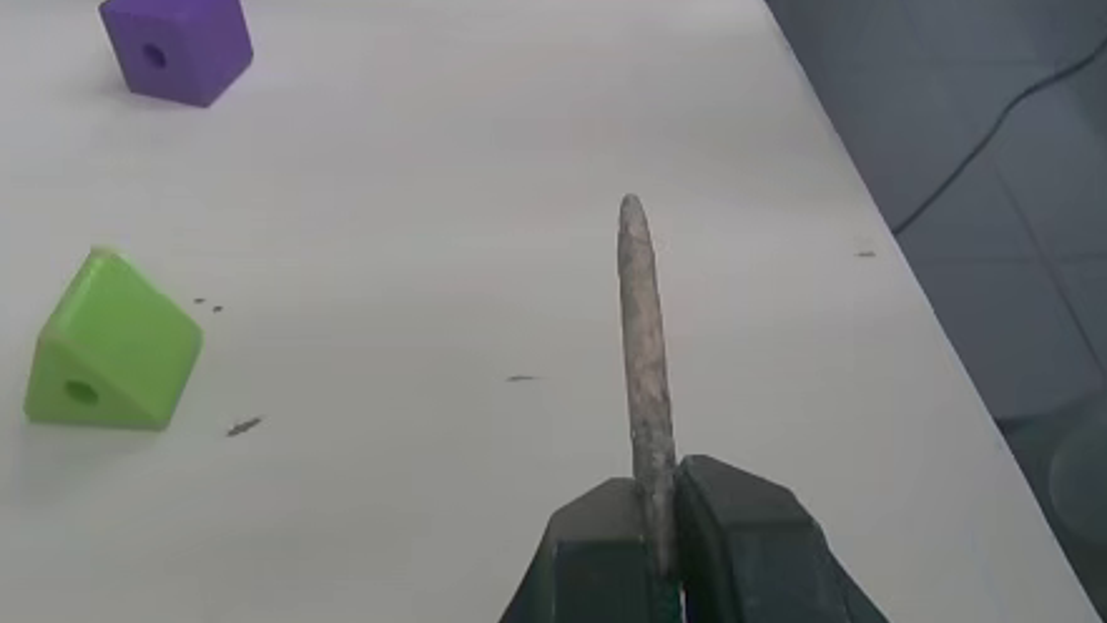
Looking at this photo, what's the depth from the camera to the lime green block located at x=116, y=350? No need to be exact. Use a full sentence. The lime green block located at x=116, y=350 sits 21cm from the camera.
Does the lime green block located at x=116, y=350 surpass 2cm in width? yes
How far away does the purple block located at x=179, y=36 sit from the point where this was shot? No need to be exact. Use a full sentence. The z-distance from the camera to the purple block located at x=179, y=36 is 28cm.
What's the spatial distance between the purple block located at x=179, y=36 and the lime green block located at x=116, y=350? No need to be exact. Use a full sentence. The purple block located at x=179, y=36 and the lime green block located at x=116, y=350 sit about 12cm from each other.
